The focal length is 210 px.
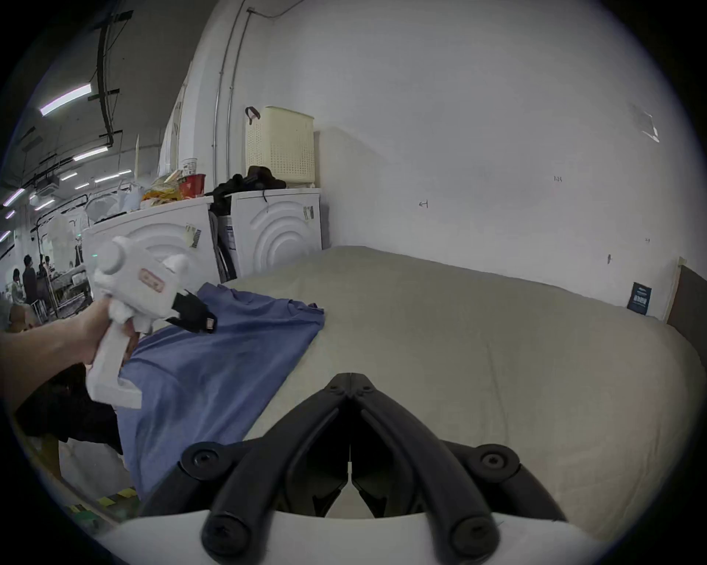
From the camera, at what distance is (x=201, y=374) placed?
280 millimetres

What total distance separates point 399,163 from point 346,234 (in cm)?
53.7

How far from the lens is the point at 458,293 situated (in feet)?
1.923

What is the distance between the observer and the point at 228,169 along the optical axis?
136.0 cm

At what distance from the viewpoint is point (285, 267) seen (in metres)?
0.830

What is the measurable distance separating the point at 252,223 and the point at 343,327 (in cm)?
70.6

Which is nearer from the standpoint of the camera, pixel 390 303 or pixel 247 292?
pixel 390 303

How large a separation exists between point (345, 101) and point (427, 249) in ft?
3.414

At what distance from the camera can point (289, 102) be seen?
1.207 m

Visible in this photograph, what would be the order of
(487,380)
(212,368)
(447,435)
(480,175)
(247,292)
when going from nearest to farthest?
1. (447,435)
2. (487,380)
3. (212,368)
4. (247,292)
5. (480,175)

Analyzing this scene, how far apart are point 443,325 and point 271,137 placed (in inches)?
45.64

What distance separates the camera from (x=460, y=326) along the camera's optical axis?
1.375 feet

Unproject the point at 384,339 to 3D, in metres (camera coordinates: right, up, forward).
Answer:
(0.060, -0.109, 0.390)

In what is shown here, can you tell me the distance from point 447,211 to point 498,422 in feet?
2.969

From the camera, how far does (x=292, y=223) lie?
1.043 m

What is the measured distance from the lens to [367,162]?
3.432ft

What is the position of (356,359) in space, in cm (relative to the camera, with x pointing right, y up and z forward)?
(0.6, -12.9, 34.1)

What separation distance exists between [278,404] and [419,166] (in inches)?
42.18

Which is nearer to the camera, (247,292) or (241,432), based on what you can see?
(241,432)

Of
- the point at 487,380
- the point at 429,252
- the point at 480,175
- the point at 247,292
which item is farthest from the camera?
the point at 429,252

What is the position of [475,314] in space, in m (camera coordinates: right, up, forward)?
(0.305, -0.078, 0.464)

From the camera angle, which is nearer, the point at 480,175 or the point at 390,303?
the point at 390,303

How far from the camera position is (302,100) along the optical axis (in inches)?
44.85
